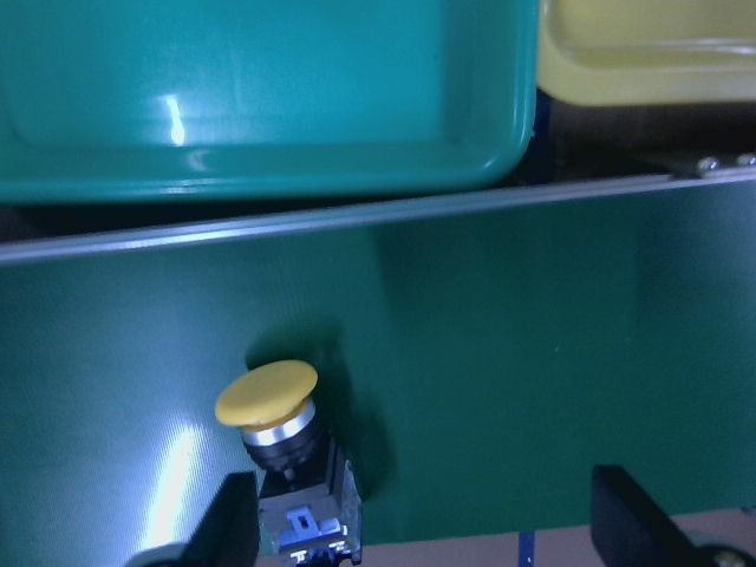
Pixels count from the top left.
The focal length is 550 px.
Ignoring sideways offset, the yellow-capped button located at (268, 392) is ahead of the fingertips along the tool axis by 33 millimeters.
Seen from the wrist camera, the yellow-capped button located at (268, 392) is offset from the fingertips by 51 millimeters to the left.
